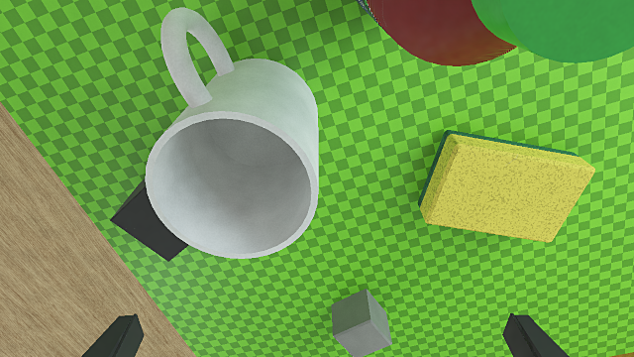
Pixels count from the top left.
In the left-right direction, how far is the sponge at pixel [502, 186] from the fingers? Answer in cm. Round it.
12 cm to the right to line up with the sponge at pixel [502, 186].
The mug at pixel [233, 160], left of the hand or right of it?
Left, I think.
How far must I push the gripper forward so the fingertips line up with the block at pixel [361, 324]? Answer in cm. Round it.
About 12 cm.
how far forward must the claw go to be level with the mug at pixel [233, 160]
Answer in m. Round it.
About 0.15 m, forward only.
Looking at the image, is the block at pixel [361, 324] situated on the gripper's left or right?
Right for the block at pixel [361, 324].
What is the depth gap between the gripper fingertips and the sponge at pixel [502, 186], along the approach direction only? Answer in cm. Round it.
Approximately 13 cm.
